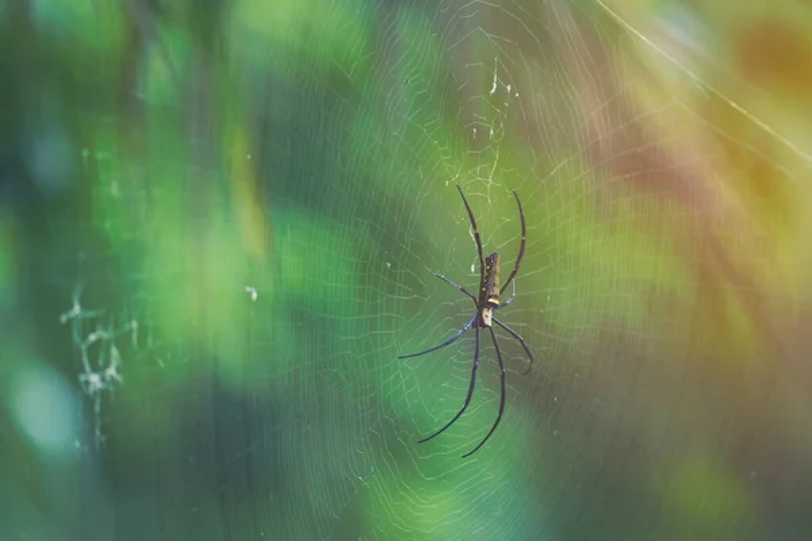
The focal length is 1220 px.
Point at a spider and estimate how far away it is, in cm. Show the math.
Location: (485, 317)
Opposite edges: (463, 457), (514, 192)
Size in the image = sqrt((514 - 463)**2 + (457 - 192)**2) = 270 px
Physical size ~ 14.0 cm
Depth = focal length * physical size / size in the image = 1220 * 14.0 / 270 = 63.3 cm
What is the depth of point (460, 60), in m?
0.58
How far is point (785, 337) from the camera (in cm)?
69.9
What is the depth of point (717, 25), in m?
0.62
